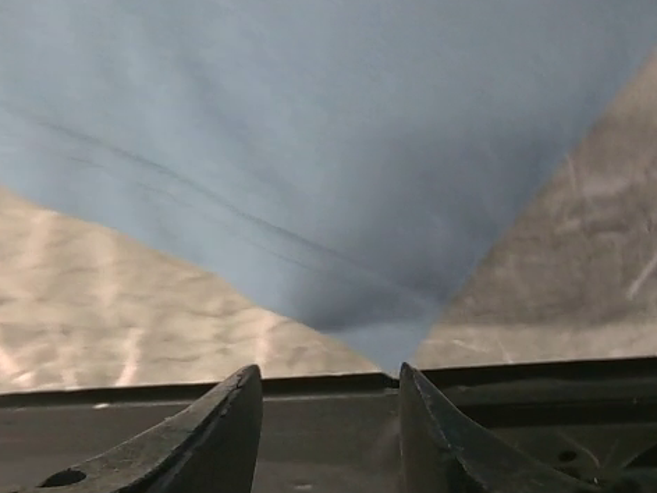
Q1. Distance from the end of the fingers to the black rail at (311, 401), please.
A1. 4.4 centimeters

